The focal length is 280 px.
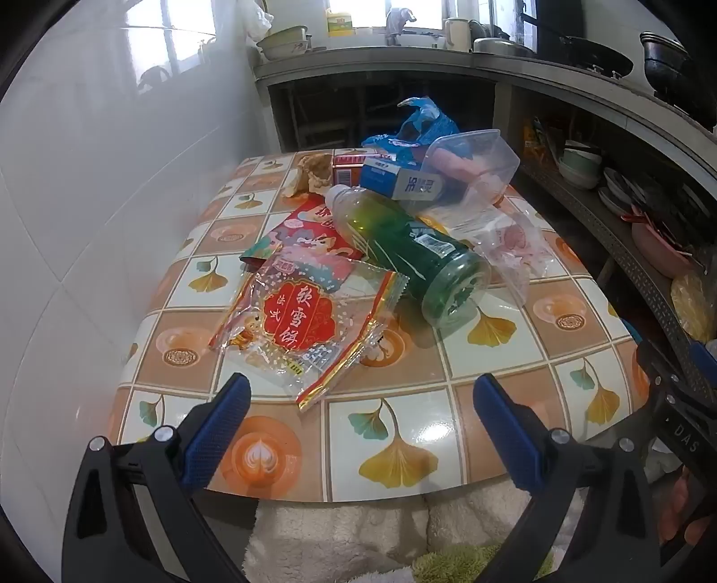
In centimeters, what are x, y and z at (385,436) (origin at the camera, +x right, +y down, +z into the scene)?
(1.9, 9.5, 17.7)

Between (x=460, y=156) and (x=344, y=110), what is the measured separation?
1.408 meters

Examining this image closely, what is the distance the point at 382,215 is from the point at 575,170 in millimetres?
885

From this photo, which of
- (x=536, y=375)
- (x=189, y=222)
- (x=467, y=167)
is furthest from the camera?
(x=189, y=222)

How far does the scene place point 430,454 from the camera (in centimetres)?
16.4

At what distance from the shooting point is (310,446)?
0.176 meters

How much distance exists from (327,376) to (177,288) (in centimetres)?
23.6

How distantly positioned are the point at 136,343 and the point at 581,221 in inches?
42.30

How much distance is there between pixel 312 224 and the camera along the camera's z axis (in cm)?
35.3

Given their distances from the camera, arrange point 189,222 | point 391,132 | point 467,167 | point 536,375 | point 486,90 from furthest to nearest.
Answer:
point 391,132 > point 486,90 > point 189,222 > point 467,167 > point 536,375

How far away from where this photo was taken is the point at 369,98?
1.177 metres

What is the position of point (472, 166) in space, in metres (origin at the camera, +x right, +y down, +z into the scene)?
(0.121, -0.143, 0.246)

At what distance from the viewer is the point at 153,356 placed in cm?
22.2

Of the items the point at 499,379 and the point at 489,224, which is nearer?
the point at 499,379

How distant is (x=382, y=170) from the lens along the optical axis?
248 mm

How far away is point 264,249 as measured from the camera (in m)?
0.295

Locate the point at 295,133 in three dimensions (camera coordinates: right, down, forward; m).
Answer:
(-0.375, -1.005, 1.397)

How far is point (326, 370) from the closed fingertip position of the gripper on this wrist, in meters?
0.075

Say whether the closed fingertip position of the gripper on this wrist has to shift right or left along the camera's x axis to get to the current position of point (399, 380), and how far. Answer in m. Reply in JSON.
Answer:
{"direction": "right", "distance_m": 0.033}

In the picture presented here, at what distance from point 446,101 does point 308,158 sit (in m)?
1.245

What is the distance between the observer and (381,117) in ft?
4.145

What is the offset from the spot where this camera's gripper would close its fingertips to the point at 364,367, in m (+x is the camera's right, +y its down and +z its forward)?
(0.005, 0.018, 0.087)

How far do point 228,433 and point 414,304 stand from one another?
0.676ft

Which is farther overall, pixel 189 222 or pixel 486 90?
pixel 486 90

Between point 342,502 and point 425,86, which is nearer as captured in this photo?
point 342,502

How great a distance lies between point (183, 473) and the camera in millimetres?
53

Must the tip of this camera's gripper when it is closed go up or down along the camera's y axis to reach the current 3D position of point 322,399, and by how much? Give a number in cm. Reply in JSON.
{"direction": "down", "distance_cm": 4.1}
